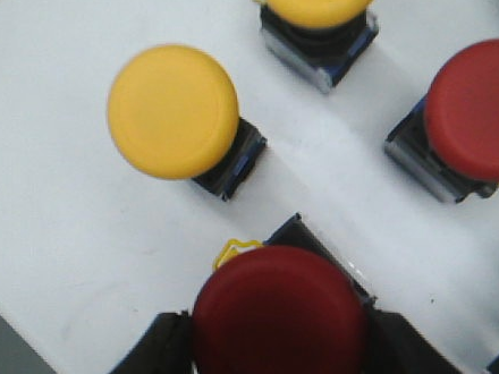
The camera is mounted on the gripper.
If the box drawn around the red button seen at (x=497, y=102) is expanded until it covers the yellow button seen at (x=172, y=100) too, which vertical edge of the box stays where it was, the left or right one?
=> right
Which side of the yellow button seen at (x=172, y=100), left or right in the image, would need padding to protect it from a sideways knock against the red button seen at (x=497, y=102)?
=> right
